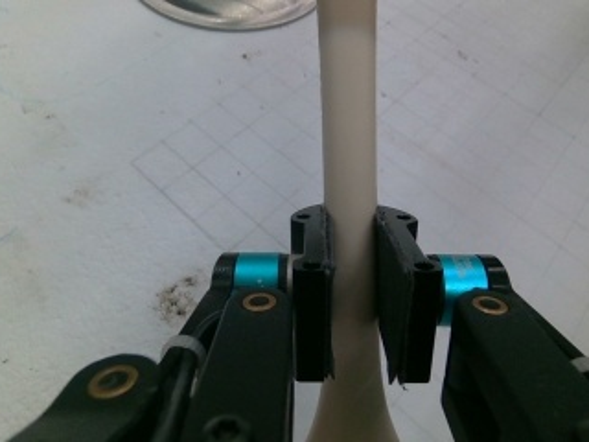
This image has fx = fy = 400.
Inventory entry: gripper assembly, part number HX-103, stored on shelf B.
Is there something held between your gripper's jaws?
Yes, a long object is between the jaws.

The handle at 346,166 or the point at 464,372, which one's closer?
the point at 464,372

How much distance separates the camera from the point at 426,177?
21.4 cm

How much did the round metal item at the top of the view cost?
I can't tell its price from the photo.

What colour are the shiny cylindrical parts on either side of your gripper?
Bright turquoise blue.

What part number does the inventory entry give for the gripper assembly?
The inventory entry gives the part number as HX-103.

